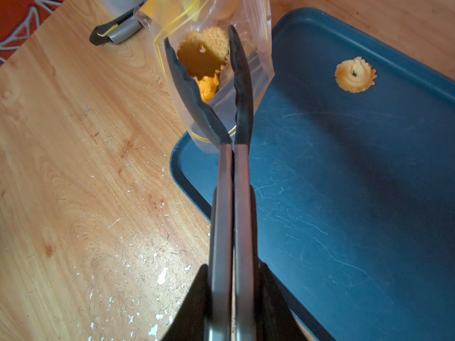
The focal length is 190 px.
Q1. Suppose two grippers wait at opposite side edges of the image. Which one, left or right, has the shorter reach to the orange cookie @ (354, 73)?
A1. right

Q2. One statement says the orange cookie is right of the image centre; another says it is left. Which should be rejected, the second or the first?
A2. the second

